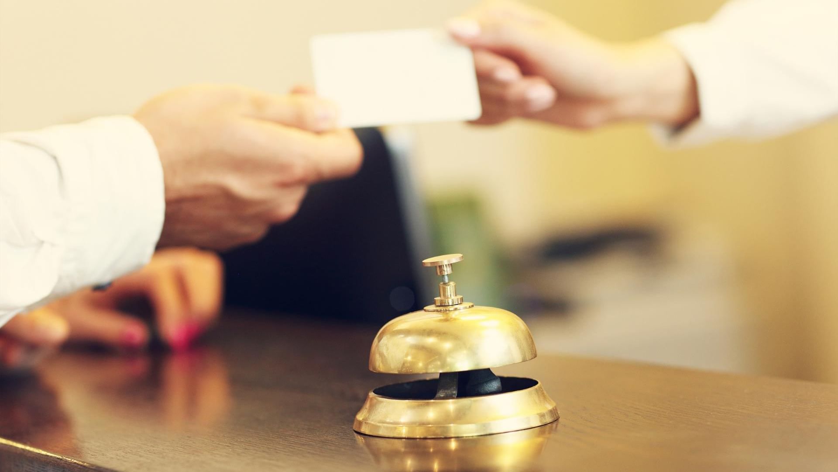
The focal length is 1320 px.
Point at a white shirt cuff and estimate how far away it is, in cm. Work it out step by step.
Pixel: (709, 86)
Opposite edges: (707, 24), (707, 142)
Apparent size = 142 - 24 = 118 px
Actual size ≈ 8.1 cm
Depth = focal length * actual size / apparent size = 1320 * 8.1 / 118 = 90.6 cm
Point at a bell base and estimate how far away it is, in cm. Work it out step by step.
Pixel: (453, 412)
Opposite edges: (356, 416), (555, 407)
Apparent size = sqrt((555 - 356)^2 + (416 - 407)^2) = 199 px
Actual size ≈ 8.0 cm
Depth = focal length * actual size / apparent size = 1320 * 8.0 / 199 = 53.1 cm
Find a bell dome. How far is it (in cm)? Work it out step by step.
Pixel: (451, 342)
Opposite edges: (371, 348), (530, 335)
Apparent size = sqrt((530 - 371)^2 + (348 - 335)^2) = 160 px
Actual size ≈ 6.5 cm
Depth = focal length * actual size / apparent size = 1320 * 6.5 / 160 = 53.6 cm
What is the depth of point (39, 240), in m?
0.645
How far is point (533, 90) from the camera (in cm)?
86.5
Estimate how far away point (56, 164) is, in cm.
65.3
